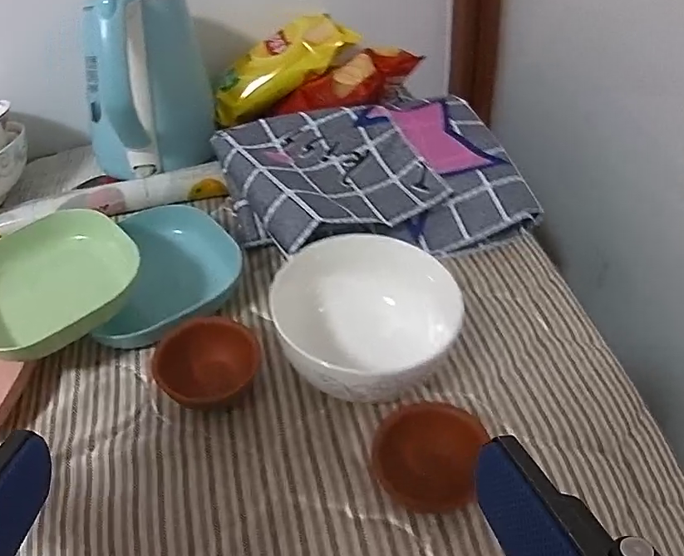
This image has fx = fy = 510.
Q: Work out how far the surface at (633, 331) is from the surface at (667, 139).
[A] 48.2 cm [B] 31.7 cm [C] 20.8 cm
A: [C] 20.8 cm
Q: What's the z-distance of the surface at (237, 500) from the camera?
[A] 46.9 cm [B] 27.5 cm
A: [B] 27.5 cm
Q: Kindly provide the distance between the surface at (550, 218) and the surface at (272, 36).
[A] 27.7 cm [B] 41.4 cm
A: [B] 41.4 cm
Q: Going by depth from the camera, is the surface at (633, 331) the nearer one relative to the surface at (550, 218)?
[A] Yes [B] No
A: [A] Yes
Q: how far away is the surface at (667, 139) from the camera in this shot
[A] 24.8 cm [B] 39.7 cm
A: [B] 39.7 cm
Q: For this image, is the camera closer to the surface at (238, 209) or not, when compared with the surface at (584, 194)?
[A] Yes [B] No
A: [A] Yes
